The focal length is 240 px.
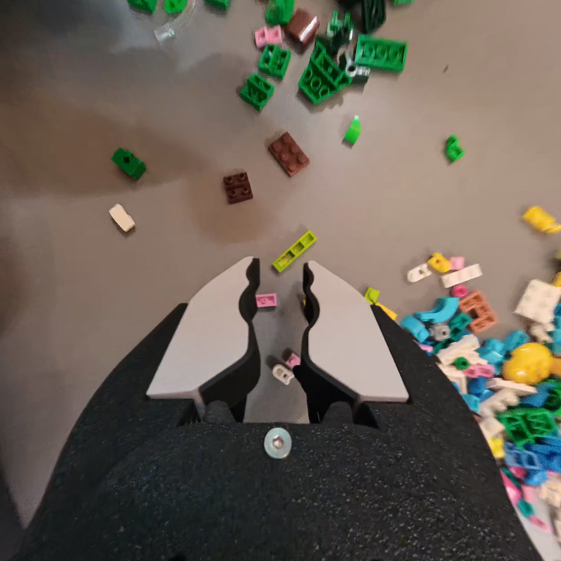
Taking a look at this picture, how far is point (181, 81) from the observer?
0.503ft

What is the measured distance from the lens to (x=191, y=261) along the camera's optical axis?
0.16 meters

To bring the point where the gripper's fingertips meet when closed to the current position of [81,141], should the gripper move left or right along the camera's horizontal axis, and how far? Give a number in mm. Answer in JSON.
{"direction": "left", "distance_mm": 130}

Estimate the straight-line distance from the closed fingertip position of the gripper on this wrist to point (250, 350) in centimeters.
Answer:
7.7

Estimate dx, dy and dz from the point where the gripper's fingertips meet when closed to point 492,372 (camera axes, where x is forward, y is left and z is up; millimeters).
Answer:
(8, -136, -69)

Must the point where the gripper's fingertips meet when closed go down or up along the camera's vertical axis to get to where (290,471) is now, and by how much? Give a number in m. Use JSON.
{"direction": "down", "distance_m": 0.047}

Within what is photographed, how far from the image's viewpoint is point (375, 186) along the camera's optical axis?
15.6cm

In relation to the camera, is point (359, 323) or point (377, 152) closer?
point (359, 323)

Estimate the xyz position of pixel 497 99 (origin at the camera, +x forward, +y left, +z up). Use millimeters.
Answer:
(155, -143, 119)

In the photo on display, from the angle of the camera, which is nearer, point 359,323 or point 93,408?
point 93,408

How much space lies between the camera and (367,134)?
0.510 ft

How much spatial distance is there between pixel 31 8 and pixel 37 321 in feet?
0.66

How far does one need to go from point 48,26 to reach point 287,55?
15.4 cm

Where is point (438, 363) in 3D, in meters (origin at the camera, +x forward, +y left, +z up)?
(0.154, -0.103, -0.054)

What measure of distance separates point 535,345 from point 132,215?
0.27m

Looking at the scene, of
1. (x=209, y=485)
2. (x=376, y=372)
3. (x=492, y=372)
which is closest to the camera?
(x=209, y=485)

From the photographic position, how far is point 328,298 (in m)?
0.10

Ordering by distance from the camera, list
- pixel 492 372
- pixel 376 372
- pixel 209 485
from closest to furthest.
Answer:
1. pixel 209 485
2. pixel 376 372
3. pixel 492 372

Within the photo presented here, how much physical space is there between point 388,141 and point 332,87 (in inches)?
1.93

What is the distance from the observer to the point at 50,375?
158 mm

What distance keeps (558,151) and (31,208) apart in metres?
0.35

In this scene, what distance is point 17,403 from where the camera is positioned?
15.8cm

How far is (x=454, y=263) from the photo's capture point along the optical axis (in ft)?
0.50

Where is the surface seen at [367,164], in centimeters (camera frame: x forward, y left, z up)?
(15.6, -5.8, 7.7)

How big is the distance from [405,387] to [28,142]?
0.811ft

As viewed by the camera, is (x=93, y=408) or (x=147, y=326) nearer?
(x=93, y=408)

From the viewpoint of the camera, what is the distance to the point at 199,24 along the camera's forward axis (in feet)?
0.50
